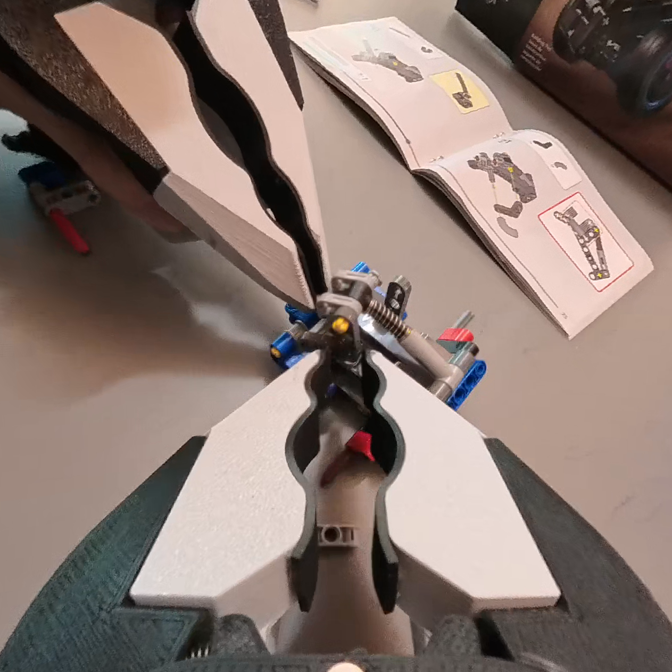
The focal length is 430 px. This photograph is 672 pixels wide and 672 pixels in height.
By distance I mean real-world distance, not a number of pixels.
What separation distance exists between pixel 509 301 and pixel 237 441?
0.19 metres

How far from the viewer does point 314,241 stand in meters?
0.16

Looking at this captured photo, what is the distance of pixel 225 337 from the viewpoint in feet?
0.61

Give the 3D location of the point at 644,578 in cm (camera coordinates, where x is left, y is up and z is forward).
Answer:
(-13.4, -10.6, 17.0)

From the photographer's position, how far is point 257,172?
158mm

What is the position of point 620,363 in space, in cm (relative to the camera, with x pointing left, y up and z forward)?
(-15.6, -1.8, 23.2)

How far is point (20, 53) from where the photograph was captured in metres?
0.11

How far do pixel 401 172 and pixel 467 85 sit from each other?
10.1cm

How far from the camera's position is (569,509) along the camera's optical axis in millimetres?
73

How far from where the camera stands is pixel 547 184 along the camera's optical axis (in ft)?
0.92

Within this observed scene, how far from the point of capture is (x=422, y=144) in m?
0.28

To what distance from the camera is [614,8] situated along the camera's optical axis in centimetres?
30.9

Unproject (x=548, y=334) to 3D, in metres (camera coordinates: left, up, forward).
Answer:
(-0.115, -0.002, 0.231)

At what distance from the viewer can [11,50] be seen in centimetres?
11.3
